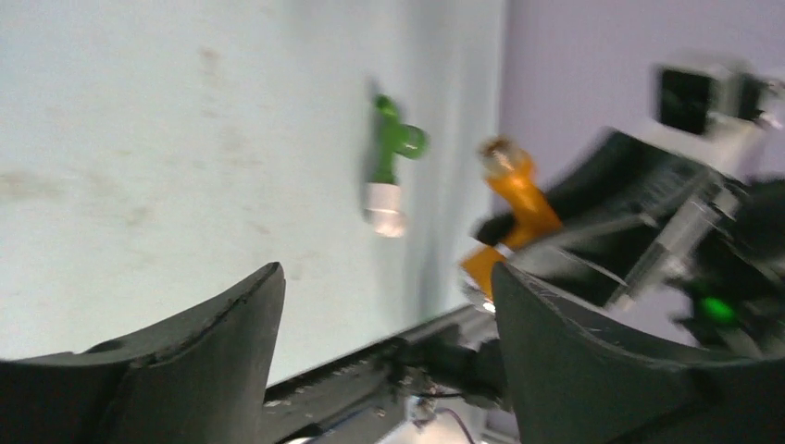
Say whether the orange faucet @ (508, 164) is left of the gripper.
no

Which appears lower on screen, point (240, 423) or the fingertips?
In the picture, point (240, 423) appears lower than the fingertips.

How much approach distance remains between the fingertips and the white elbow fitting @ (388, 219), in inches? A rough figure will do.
Still 8 inches.

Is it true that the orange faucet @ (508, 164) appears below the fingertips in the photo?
No.

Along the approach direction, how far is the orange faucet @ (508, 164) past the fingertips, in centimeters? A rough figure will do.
That'd be 7 centimeters.

